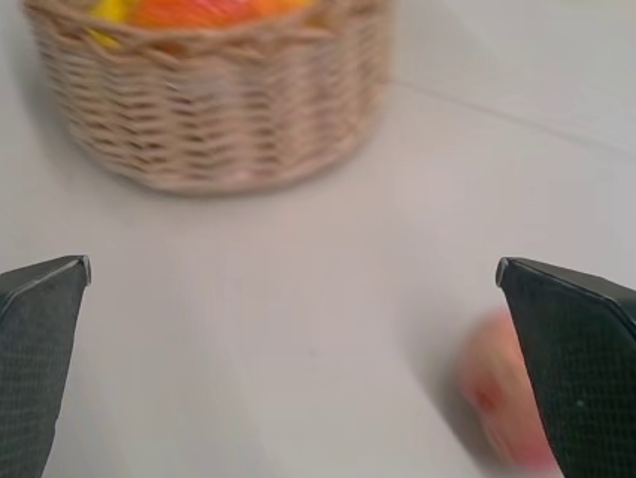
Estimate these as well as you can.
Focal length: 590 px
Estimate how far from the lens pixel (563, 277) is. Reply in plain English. Depth: 9 centimeters.
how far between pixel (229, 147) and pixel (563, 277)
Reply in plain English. About 24 centimeters, straight-line.
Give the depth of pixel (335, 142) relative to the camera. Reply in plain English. Maybe 32 centimeters.
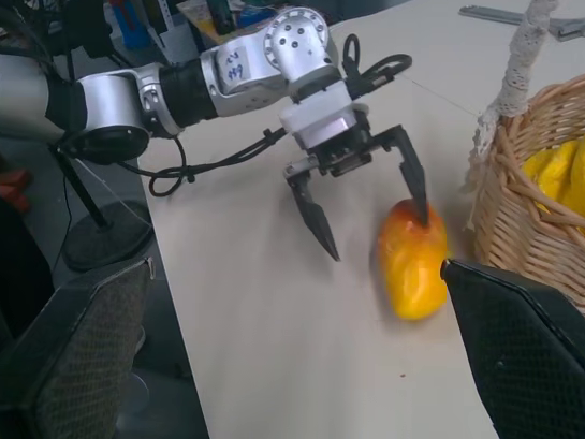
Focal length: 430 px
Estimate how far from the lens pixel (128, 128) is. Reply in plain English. Depth: 37 centimeters.
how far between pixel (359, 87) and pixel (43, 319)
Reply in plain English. About 32 centimeters, straight-line.
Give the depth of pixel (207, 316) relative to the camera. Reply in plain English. Maybe 37 centimeters.
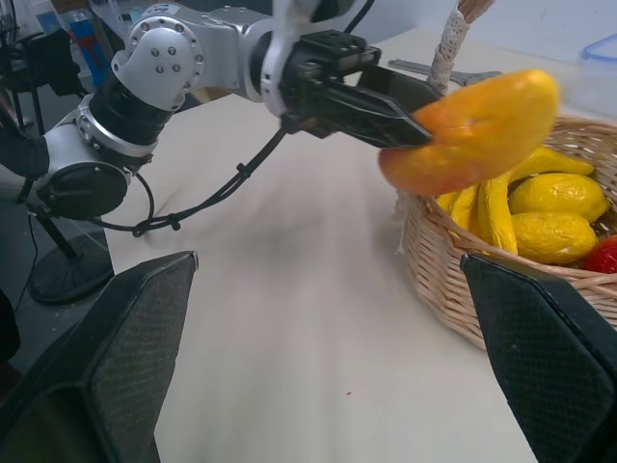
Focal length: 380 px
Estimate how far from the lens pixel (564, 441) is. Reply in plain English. Depth: 6 centimeters.
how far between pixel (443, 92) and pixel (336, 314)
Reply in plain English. About 20 centimeters, straight-line.
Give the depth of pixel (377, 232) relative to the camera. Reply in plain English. Maybe 40 centimeters.
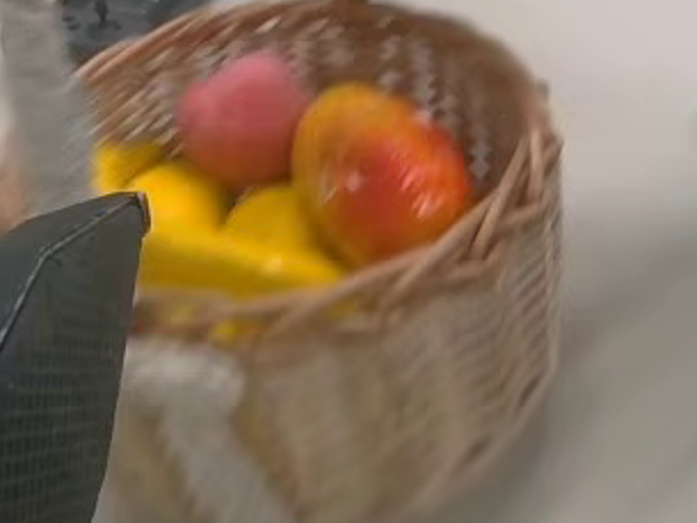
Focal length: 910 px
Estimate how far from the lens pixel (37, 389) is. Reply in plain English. Depth: 7 centimeters.
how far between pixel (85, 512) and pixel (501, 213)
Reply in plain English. About 18 centimeters, straight-line.
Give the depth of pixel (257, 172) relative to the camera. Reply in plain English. Maybe 36 centimeters.
